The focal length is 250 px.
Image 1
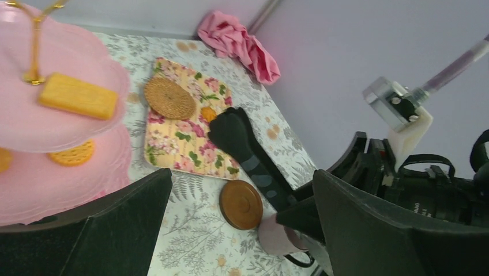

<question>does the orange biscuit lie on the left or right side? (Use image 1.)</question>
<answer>left</answer>
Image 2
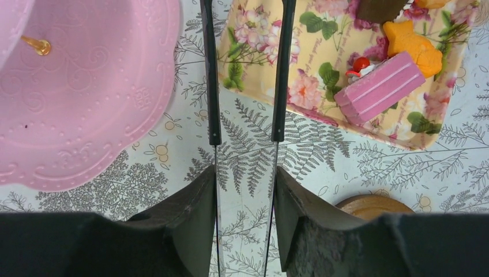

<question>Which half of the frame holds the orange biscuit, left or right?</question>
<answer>right</answer>
